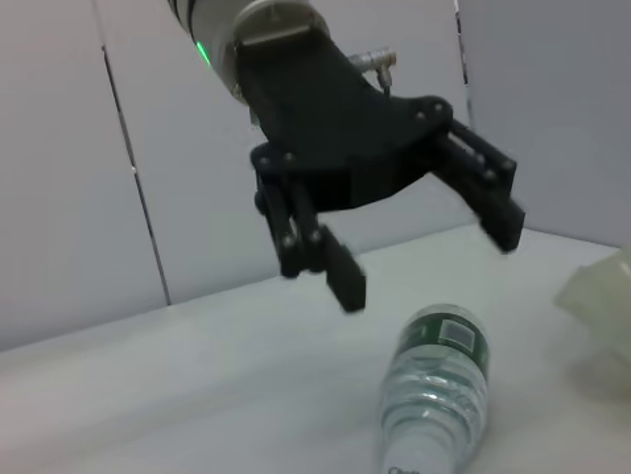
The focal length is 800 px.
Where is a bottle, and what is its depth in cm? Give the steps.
Location: (434, 395)
Opposite edges: (379, 411), (486, 414)
Apparent span = sqrt((486 - 379)^2 + (414 - 411)^2) = 107 px
Real span: about 5.8 cm
Depth = focal length * real span / apparent span = 800 * 5.8 / 107 = 43.4 cm
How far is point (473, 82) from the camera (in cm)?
95.7
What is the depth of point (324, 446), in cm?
48.9
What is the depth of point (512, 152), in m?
0.92
